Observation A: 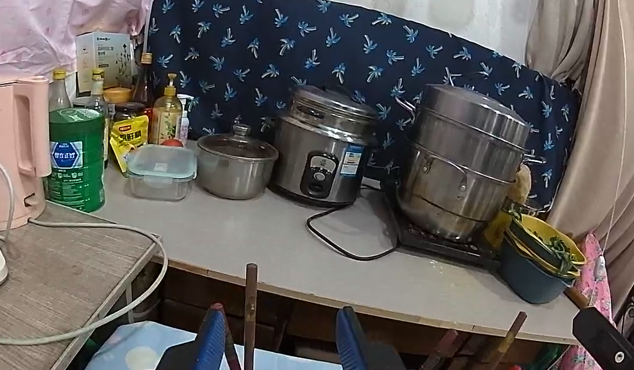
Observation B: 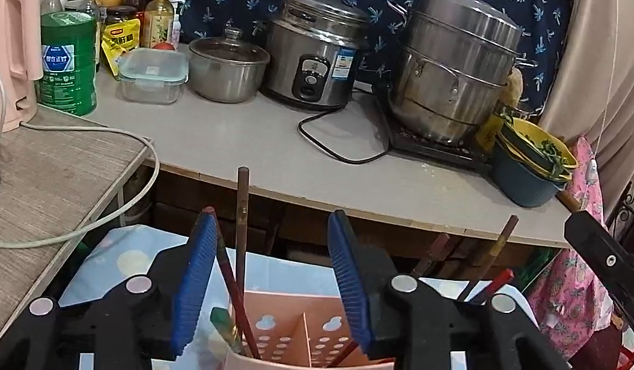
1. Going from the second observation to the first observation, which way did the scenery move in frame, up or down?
down
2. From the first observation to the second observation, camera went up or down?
down
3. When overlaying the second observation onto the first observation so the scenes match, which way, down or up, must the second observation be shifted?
down
